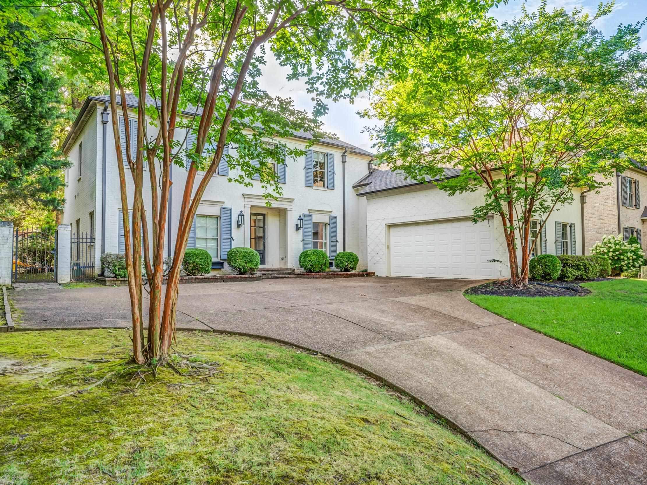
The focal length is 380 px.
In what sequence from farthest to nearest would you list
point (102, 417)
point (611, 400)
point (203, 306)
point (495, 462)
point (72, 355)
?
1. point (203, 306)
2. point (611, 400)
3. point (72, 355)
4. point (495, 462)
5. point (102, 417)

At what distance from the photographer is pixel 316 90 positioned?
3.86m

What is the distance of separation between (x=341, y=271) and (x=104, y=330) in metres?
11.0

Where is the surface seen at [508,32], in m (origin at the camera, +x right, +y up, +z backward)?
(3.90, 4.43, -8.08)

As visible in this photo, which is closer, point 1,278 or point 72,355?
point 72,355

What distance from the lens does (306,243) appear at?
15029mm

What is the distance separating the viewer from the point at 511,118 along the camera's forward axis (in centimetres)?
907

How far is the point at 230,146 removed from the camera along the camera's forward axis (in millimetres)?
3435

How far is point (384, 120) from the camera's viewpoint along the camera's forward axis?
32.0ft

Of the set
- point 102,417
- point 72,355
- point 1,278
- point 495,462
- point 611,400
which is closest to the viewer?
point 102,417

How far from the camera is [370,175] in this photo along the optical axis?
17071 mm

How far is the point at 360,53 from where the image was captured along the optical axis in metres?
4.24

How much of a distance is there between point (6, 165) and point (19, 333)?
24.2 ft

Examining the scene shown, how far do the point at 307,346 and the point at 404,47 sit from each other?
11.7 feet

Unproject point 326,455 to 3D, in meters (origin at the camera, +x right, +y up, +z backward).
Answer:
(0.01, -1.05, -1.89)

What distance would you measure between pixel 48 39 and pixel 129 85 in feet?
2.19

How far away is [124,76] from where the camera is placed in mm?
3455

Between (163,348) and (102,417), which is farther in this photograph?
(163,348)

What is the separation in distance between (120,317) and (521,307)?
22.2 ft

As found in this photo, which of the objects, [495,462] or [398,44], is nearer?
[495,462]

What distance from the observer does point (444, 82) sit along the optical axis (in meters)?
4.47

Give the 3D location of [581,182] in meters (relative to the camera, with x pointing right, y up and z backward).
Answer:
(6.21, 1.45, -9.20)

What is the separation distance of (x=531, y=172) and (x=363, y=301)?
21.6ft
